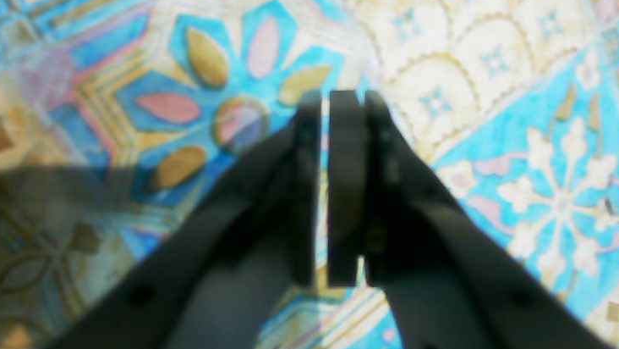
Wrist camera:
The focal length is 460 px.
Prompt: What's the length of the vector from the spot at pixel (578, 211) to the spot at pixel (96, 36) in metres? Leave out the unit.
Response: 0.17

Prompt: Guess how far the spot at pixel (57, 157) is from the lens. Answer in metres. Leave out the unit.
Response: 0.12

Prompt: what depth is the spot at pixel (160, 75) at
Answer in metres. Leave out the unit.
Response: 0.13

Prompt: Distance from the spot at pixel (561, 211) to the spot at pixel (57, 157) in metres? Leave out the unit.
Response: 0.17

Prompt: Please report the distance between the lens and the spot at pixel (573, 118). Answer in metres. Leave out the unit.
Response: 0.17

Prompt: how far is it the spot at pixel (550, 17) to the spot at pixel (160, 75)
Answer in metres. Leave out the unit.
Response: 0.14

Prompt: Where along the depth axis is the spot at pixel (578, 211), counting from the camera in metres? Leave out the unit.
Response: 0.17

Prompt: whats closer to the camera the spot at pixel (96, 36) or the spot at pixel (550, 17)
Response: spot at pixel (96, 36)

